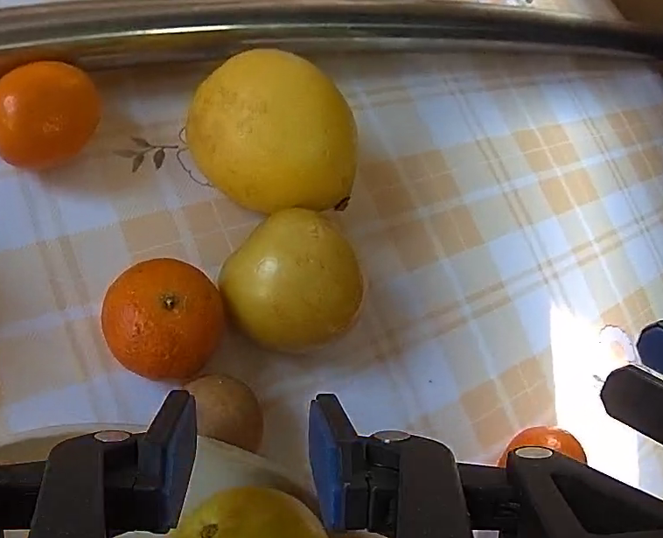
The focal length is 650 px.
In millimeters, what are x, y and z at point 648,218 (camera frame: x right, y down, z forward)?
(198, -30, 373)

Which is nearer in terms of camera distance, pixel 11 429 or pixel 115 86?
pixel 11 429

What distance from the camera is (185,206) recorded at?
232 mm

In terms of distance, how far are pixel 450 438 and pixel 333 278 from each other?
0.093 m

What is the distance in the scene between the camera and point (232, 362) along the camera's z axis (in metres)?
0.218

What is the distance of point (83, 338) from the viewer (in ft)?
0.649

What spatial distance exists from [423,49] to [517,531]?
26.9cm

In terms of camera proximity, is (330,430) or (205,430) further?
(205,430)

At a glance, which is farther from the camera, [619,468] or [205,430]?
[619,468]

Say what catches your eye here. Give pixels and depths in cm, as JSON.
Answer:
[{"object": "mandarin", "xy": [162, 319], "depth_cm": 18.3}, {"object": "yellow fruit", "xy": [293, 278], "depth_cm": 19.6}, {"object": "metal pole", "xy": [175, 42], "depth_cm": 23.0}]

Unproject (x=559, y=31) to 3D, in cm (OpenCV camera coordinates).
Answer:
(14.1, -14.1, 36.2)

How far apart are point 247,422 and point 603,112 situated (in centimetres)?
31.9

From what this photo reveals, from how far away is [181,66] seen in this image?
25.1 cm

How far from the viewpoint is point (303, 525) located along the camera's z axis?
0.167 metres

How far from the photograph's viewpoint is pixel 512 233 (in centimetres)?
30.6

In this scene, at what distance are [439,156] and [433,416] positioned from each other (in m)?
0.121

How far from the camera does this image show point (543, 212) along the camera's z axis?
0.322m

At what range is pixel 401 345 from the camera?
0.254m
